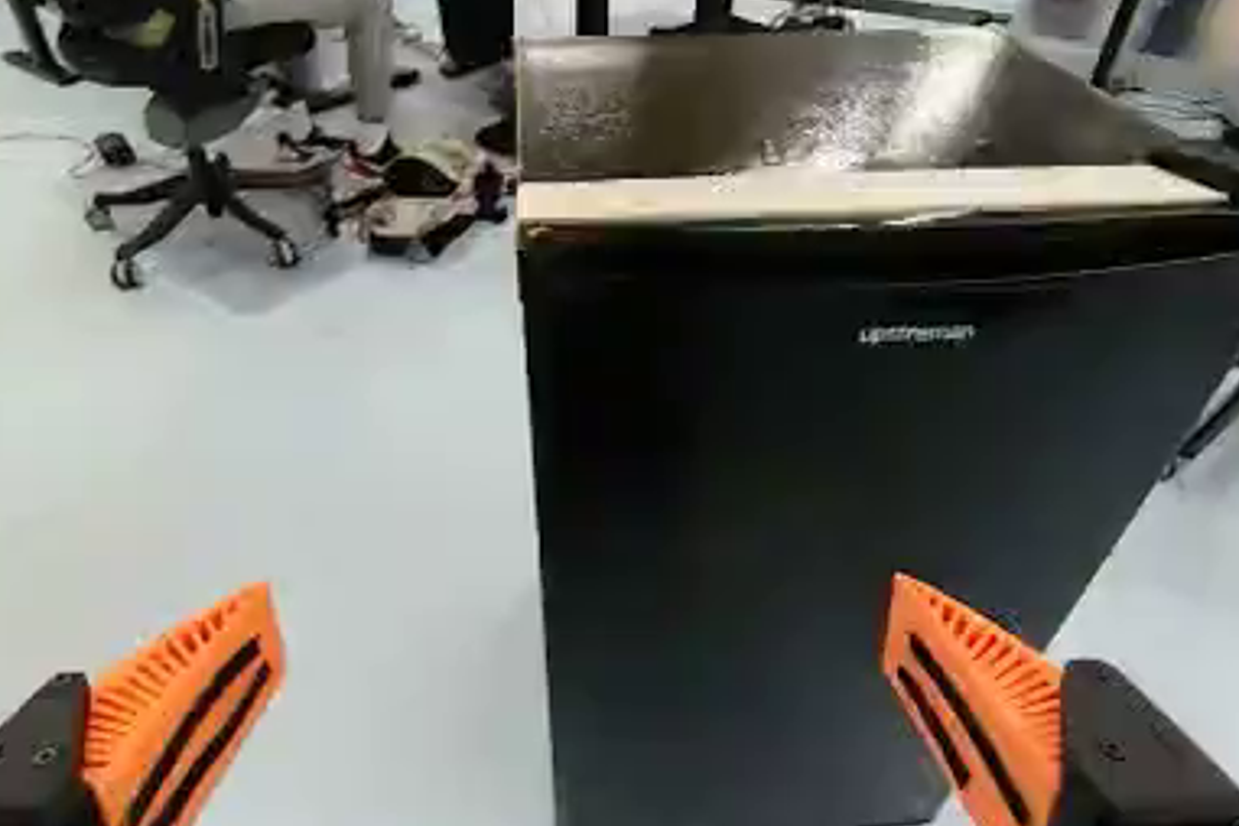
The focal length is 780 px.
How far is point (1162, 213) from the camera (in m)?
0.434
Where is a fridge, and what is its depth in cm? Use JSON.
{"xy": [717, 466], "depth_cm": 51.8}
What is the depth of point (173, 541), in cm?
128.7
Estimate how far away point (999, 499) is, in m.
0.559
